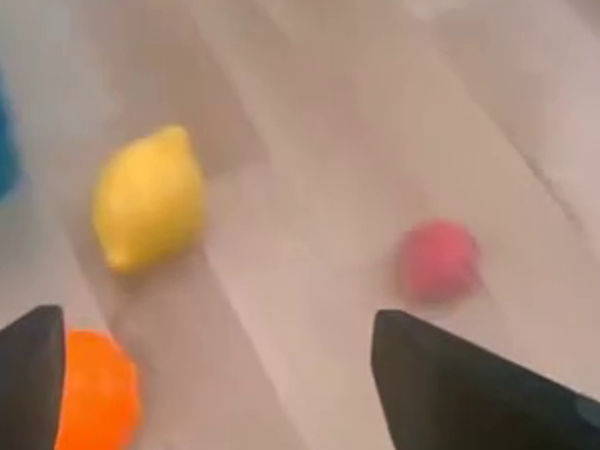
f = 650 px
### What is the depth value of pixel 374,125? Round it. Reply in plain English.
The camera is separated from pixel 374,125 by 12 in.

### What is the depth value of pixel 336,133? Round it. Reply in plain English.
The camera is separated from pixel 336,133 by 12 in.

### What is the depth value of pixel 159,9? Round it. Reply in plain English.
The camera is separated from pixel 159,9 by 12 in.

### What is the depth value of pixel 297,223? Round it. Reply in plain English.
The camera is separated from pixel 297,223 by 11 in.

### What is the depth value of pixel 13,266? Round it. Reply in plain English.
The camera is separated from pixel 13,266 by 10 in.

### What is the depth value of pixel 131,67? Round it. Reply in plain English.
The camera is separated from pixel 131,67 by 12 in.

